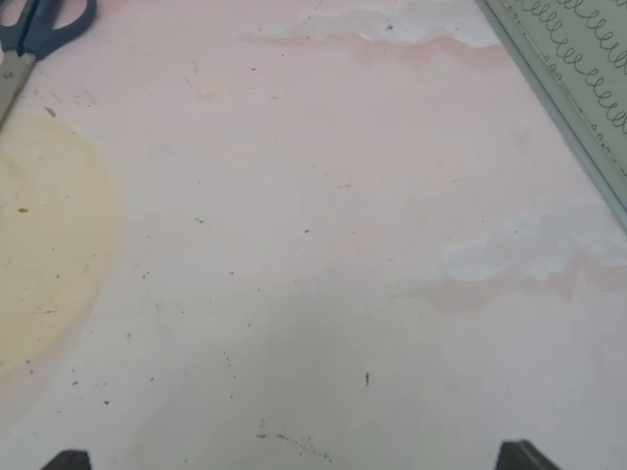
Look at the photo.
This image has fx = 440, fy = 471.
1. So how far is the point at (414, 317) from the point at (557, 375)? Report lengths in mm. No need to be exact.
Approximately 69 mm.
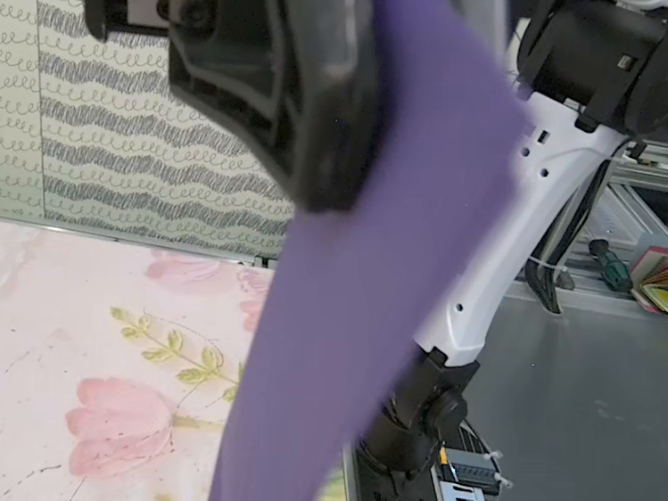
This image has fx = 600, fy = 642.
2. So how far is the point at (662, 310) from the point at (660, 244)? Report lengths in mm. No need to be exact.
Approximately 99 mm.
